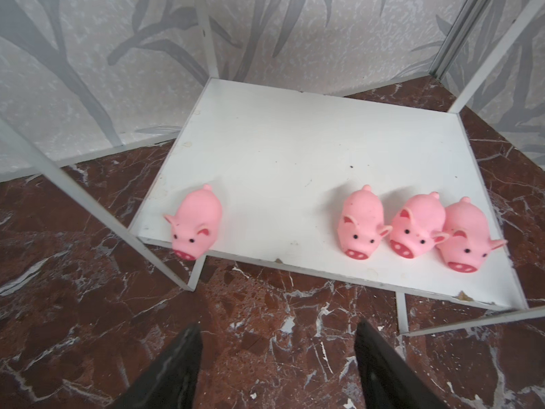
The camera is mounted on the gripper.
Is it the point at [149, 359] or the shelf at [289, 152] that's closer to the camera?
the shelf at [289, 152]
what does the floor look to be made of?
It looks like dark reddish-brown marble or a marble-look tile with pale veins.
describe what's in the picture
Four pink toy pigs sit on a white shelf with a light metal frame, above a reddish-brown marbled floor and against a pale leaf-patterned wall, with two dark gripper fingers at the bottom edge.
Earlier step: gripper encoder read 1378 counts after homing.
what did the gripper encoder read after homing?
1378 counts
